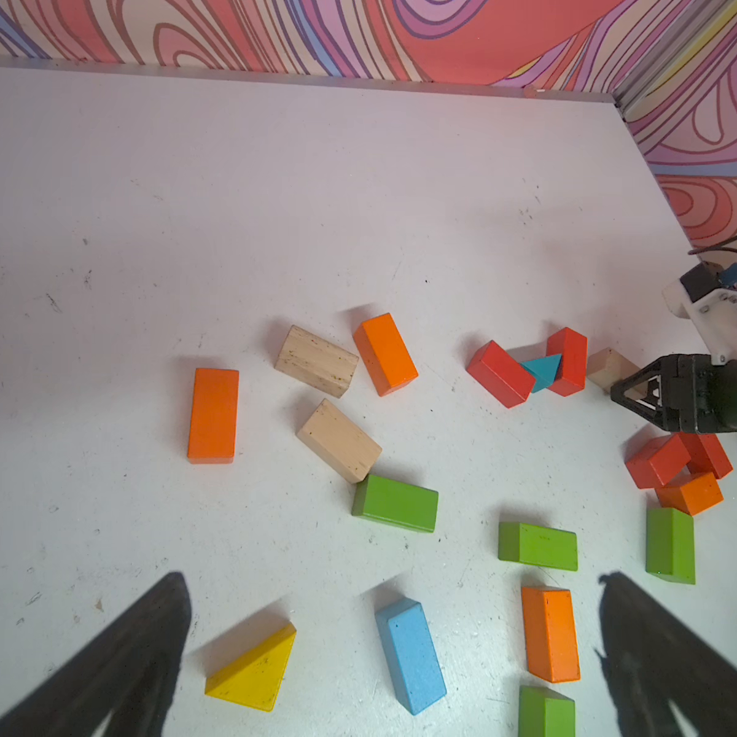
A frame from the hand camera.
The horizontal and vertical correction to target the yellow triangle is 8.2 centimetres to the left and 18.1 centimetres down.
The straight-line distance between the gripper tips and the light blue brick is 23.5 centimetres.
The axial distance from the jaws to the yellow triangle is 8.2 centimetres.
